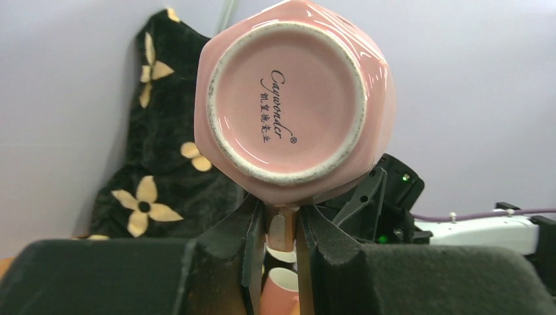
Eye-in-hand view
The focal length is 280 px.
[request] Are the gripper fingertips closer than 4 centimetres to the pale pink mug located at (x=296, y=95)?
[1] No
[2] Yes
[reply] 1
